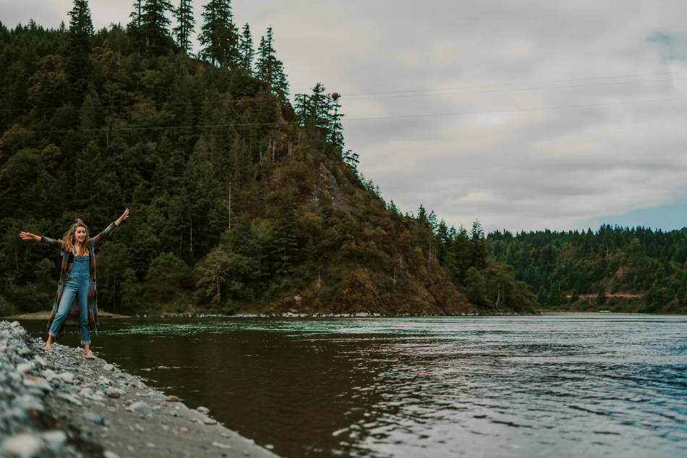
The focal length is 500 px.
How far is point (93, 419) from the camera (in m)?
6.91
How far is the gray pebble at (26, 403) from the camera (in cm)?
574.2
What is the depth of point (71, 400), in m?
7.48
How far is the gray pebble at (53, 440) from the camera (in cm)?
510.5
